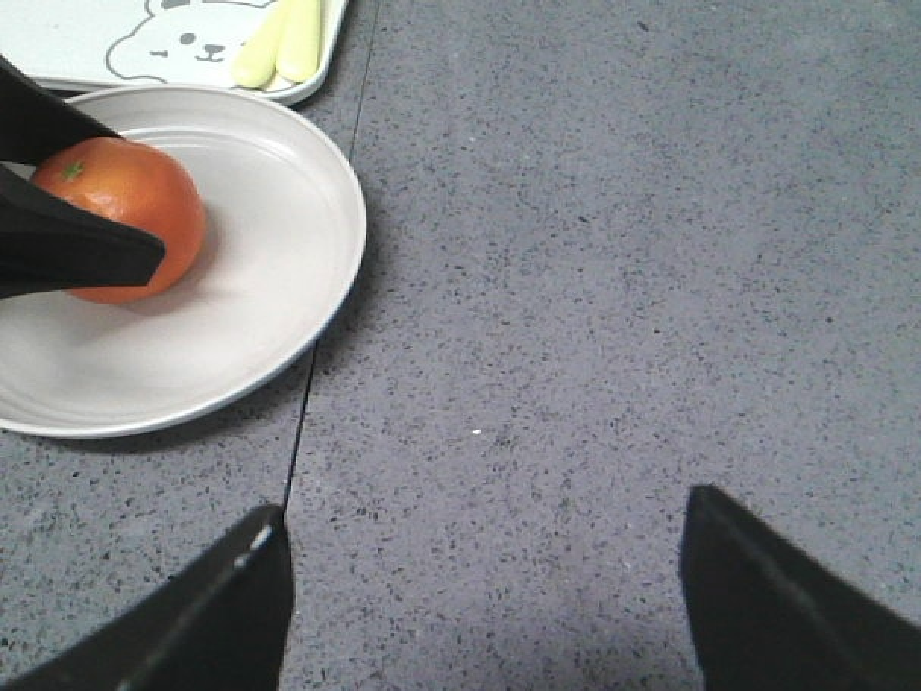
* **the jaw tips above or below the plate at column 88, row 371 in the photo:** below
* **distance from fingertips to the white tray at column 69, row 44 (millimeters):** 447
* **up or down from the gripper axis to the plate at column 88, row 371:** down
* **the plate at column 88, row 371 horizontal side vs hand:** left
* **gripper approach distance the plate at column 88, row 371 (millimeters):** 192
